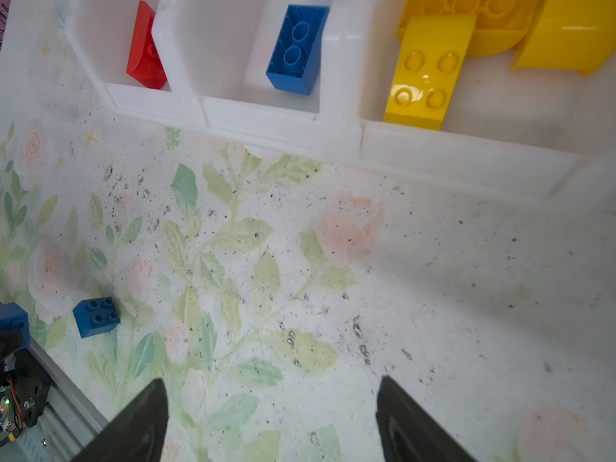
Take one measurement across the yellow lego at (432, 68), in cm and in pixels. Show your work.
Physical size ~ 3.1 cm
Opposite edges: (399, 59), (457, 76)
Size in the image = sqrt((457 - 399)**2 + (76 - 59)**2) = 60 px
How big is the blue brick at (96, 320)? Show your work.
Physical size ~ 3.6 cm
Opposite edges: (90, 299), (101, 333)
Size in the image = sqrt((101 - 90)**2 + (333 - 299)**2) = 36 px
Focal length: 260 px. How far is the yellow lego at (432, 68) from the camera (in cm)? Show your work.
Distance from the camera = focal length * physical size / size in the image = 260 * 3.1 / 60 = 13.4 cm
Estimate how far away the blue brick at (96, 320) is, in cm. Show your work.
Distance from the camera = focal length * physical size / size in the image = 260 * 3.6 / 36 = 26.0 cm
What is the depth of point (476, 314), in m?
0.157
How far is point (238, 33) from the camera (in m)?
0.210
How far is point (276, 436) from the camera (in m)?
0.206
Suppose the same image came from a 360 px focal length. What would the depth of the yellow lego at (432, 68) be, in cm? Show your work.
Distance from the camera = focal length * physical size / size in the image = 360 * 3.1 / 60 = 18.6 cm
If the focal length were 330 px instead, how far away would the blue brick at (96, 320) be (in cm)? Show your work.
Distance from the camera = focal length * physical size / size in the image = 330 * 3.6 / 36 = 33.0 cm
